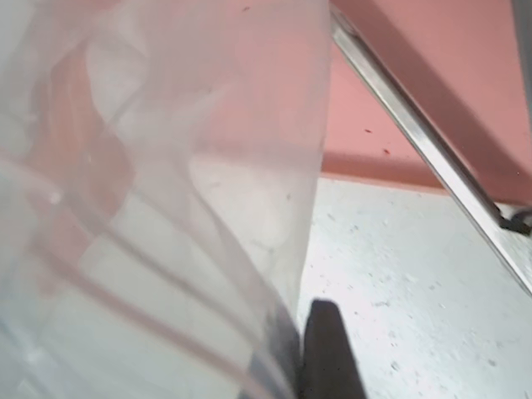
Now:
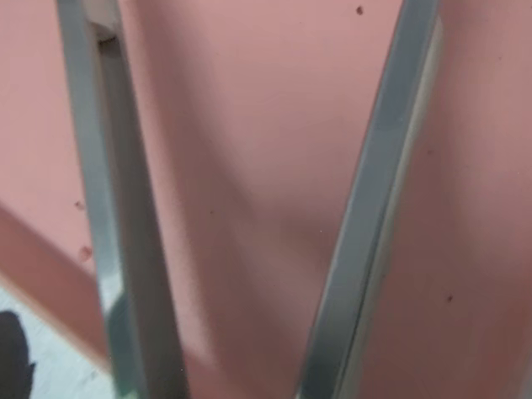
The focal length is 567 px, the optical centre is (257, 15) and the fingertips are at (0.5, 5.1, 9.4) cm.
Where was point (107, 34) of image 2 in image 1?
[352, 34]
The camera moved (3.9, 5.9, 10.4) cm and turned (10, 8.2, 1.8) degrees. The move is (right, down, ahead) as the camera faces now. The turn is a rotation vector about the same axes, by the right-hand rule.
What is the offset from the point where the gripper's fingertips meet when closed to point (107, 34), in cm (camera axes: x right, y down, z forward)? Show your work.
Same point in image 1: (352, 34)
Lens distortion: small
Without the rotation = (352, 34) rotated by (-10, -8.2, -1.8) degrees = (273, 132)
Parallax in x = 273 - 107 = 166 px
Pixels from centre = 273 - 257 = 16 px
Depth = (focal length * move right - pixels from centre * move ahead) / parallax = (567 * 3.9 - 16 * 10.4) / 166 = (2211.3 - 166.4) / 166 = 2044.9 / 166 = 12.3 cm
Right of the camera = (x - centre x) * depth / focal length = (107 - 257) * 12.3 / 567 = -3.3 cm
Down from the camera = (y - centre y) * depth / focal length = (34 - 15) * 12.3 / 567 = 0.4 cm
From the fingertips = (right, down, depth) - fingertips = (-3.3, 0.4, 12.3) - (0.5, 5.1, 9.4) = (-3.8, -4.7, 2.9) cm
Would closing now pinch that exact spot? no
